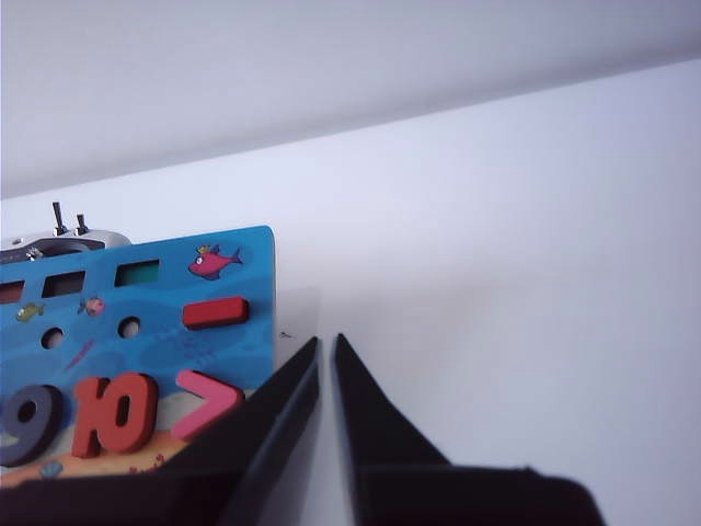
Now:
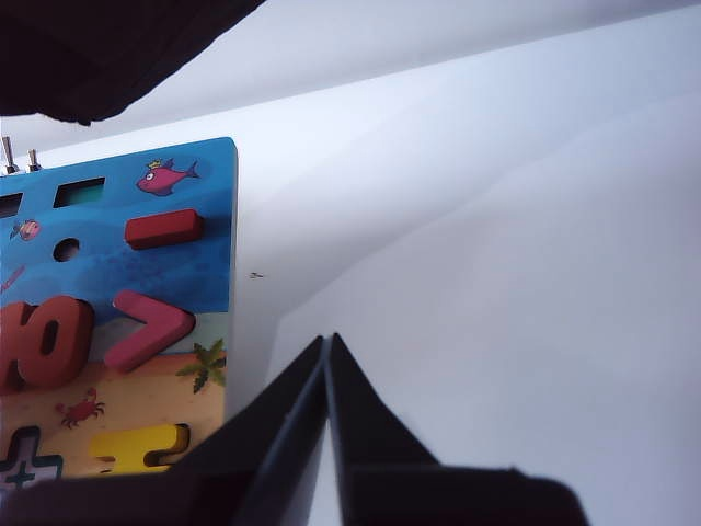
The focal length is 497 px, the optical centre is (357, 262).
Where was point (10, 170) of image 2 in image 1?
[59, 232]
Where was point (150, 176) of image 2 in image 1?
[200, 261]
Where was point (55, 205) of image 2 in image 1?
[115, 284]
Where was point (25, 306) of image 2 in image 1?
[99, 381]
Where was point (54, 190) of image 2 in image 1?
[114, 269]
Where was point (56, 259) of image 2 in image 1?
[120, 335]
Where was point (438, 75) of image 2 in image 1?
[445, 128]
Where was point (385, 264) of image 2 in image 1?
[399, 327]
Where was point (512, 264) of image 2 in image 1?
[511, 334]
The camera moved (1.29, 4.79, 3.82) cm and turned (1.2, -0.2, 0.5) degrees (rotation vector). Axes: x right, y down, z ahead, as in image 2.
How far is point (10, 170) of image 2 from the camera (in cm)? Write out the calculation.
Match in image 1: (59, 232)
Lens distortion: small
Corrected for the turn = (59, 232) rotated by (-1.2, 0.2, -0.5) degrees = (61, 245)
Shift in y = 245 - 170 = 75 px
Pixels from centre = 245 - 262 = -17 px
Depth = (focal length * move down - pixels from centre * move ahead) / shift = (497 * 4.79 - (-17) * 3.82) / 75 = (2380.63 - (-64.94)) / 75 = 2445.57 / 75 = 32.6 cm
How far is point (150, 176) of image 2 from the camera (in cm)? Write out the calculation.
Match in image 1: (200, 261)
Lens distortion: small
Corrected for the turn = (200, 261) rotated by (-1.2, 0.2, -0.5) degrees = (202, 273)
Shift in y = 273 - 176 = 97 px
Pixels from centre = 273 - 262 = 11 px
Depth = (focal length * move down - pixels from centre * move ahead) / shift = (497 * 4.79 - 11 * 3.82) / 97 = (2380.63 - 42.02) / 97 = 2338.61 / 97 = 24.1 cm
